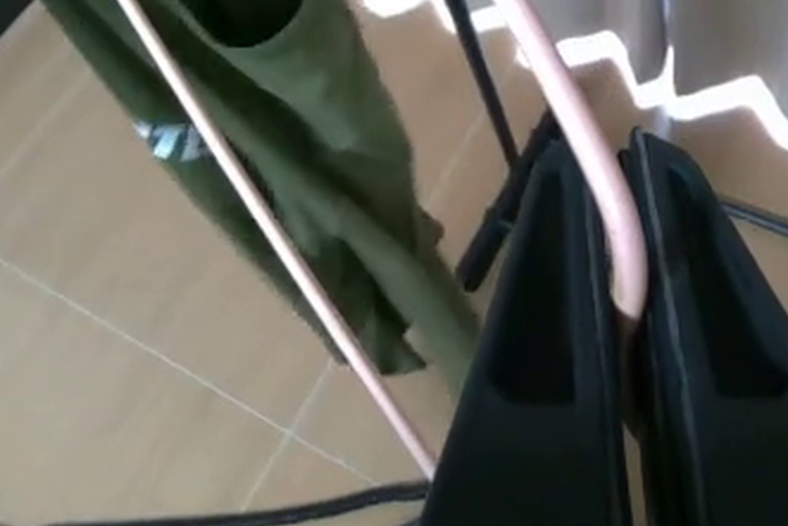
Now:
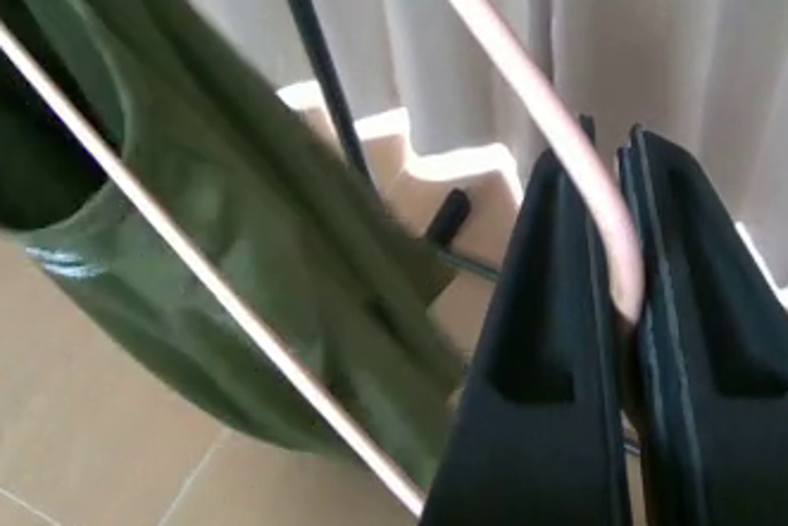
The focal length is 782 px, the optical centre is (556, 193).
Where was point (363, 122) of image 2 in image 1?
[477, 14]
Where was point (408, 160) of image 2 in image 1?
[518, 54]
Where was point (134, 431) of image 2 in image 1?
[282, 315]
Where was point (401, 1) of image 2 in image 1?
out of view
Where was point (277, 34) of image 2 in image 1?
out of view
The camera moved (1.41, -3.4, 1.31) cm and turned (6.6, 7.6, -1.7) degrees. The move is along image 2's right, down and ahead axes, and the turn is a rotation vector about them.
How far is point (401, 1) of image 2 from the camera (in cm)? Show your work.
Same point in image 1: out of view, so can't triangulate
Depth by eye ≈ 102.5 cm
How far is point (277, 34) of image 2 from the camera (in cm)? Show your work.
Same point in image 1: out of view, so can't triangulate
Depth by eye ≈ 117.7 cm
